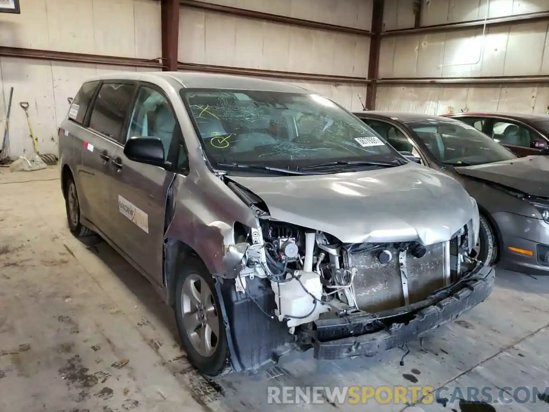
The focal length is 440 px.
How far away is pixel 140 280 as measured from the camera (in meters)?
3.45

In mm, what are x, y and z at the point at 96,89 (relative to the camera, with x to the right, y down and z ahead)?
(-1516, -987, 3693)

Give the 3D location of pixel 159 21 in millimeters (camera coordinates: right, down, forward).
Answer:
(-2622, -4209, 9907)

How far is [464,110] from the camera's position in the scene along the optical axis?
11644 mm

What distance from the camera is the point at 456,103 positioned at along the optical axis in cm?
1174

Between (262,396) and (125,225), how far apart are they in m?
1.45

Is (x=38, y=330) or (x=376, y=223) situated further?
(x=38, y=330)

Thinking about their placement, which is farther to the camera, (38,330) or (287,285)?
(38,330)

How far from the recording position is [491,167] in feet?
12.6

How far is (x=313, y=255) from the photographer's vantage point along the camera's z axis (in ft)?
6.66

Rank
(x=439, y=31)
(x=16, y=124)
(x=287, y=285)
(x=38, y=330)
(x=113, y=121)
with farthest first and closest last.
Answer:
(x=439, y=31) > (x=16, y=124) > (x=113, y=121) > (x=38, y=330) > (x=287, y=285)

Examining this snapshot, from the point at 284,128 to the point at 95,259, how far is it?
7.17 ft

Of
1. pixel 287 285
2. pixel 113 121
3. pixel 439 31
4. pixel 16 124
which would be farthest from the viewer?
pixel 439 31

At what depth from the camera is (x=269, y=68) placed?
1171cm

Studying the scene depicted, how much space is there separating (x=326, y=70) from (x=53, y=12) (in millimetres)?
7223

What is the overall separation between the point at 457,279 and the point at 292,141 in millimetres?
1250

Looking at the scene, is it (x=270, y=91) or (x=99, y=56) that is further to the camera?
(x=99, y=56)

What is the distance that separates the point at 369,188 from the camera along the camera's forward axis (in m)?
2.21

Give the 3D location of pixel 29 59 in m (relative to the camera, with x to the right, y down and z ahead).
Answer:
(-4.82, -2.89, 8.57)

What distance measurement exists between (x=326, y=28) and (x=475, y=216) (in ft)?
37.1

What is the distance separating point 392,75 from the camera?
13.4 m

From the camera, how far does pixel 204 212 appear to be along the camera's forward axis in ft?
6.78

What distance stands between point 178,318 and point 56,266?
177 cm
